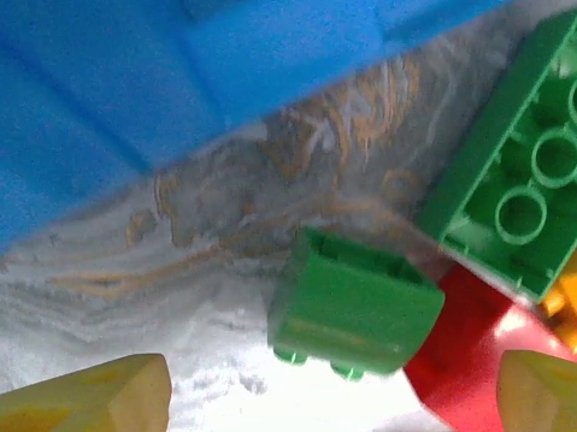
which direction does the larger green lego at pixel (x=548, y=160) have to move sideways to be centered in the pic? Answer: Left
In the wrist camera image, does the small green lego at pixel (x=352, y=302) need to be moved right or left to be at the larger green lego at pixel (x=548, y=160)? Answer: Right
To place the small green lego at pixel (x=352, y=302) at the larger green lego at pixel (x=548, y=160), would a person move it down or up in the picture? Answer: Up
